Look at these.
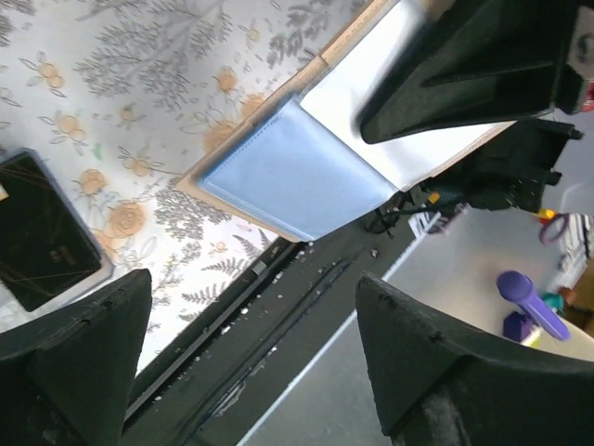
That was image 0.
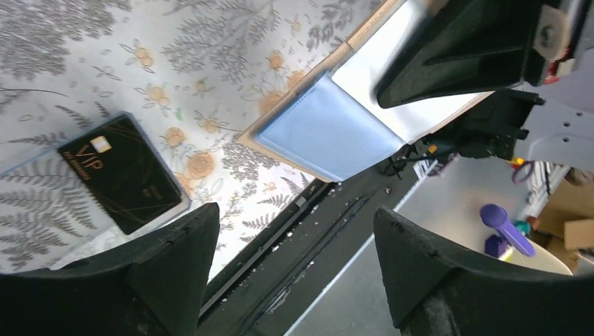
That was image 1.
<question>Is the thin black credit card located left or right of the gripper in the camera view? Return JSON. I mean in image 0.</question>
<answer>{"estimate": "left"}</answer>
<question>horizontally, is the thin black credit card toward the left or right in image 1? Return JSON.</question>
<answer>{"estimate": "left"}</answer>
